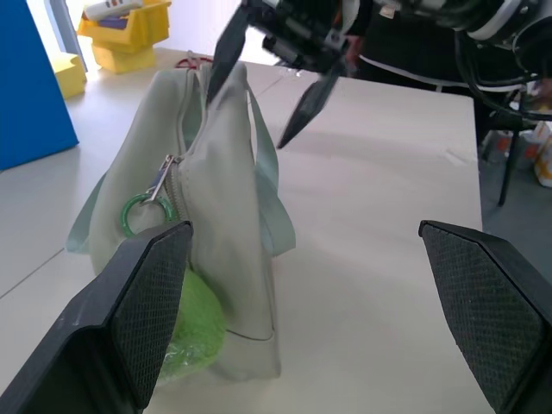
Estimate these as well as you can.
The estimated depth of the spot at pixel <196, 97> from the camera is 21.7 cm.
The spot at pixel <53, 139> is at a depth of 46.6 cm.
The spot at pixel <53, 139> lies at a distance from the spot at pixel <196, 97> of about 35.8 cm.
The depth of the spot at pixel <122, 280> is 6.5 cm.
In camera coordinates, the spot at pixel <141, 301> has a depth of 6.8 cm.
Between the spot at pixel <274, 285> and the spot at pixel <248, 180>, the one lying at greater depth is the spot at pixel <274, 285>.
Looking through the camera, the spot at pixel <217, 294> is about 17.4 cm away.
